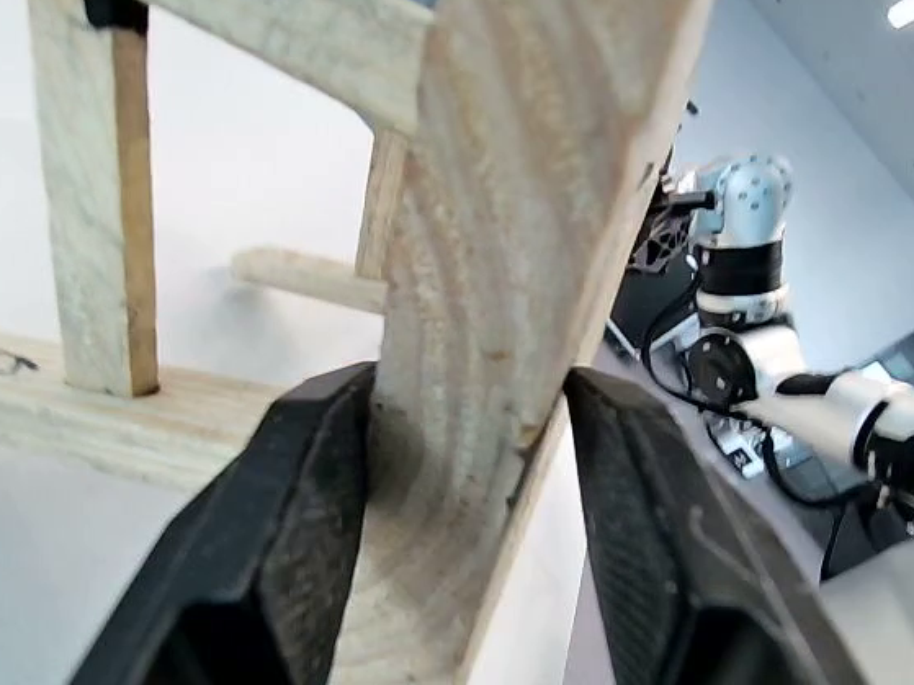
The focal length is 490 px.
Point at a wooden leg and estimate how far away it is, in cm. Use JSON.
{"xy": [92, 89], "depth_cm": 8.3}
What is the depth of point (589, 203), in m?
0.066
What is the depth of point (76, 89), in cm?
8.4
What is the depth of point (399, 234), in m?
0.074
